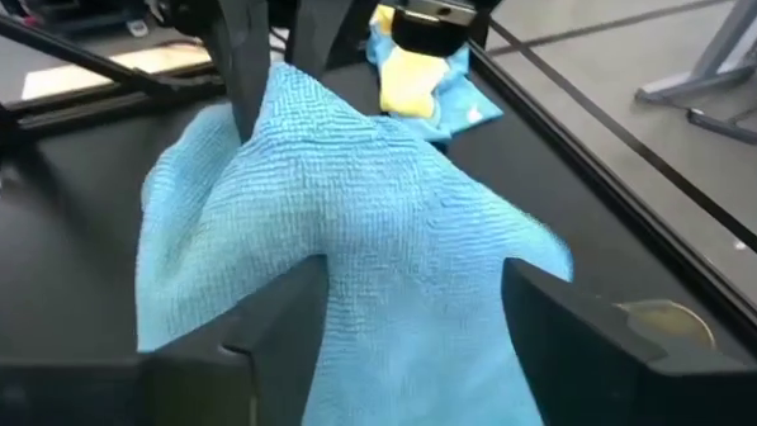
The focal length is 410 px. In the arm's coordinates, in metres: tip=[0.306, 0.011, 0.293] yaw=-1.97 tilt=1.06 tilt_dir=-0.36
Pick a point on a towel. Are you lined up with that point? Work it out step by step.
Towel: pixel (336, 187)
Where the gripper would land if it went straight down: (417, 294)
Offset right in the image ≈ -0.020 m
Offset up in the image ≈ 0.017 m
Image right, in the arm's axes = (cos(yaw), sin(yaw)) = (cos(-1.97), sin(-1.97)) = (-0.389, -0.921)
Image up, in the arm's axes = (-sin(yaw), cos(yaw)) = (0.921, -0.389)
Move = offset right · image right + offset up · image up = -0.020 · (-0.389, -0.921) + 0.017 · (0.921, -0.389) = (0.023, 0.012) m
Target = tip + move = (0.306, 0.011) + (0.023, 0.012) = (0.329, 0.023) m
Distance to move = √(0.023² + 0.012²) = 0.026 m
Lined up (within 0.02 m)? 0.026 ≥ 0.02, so no
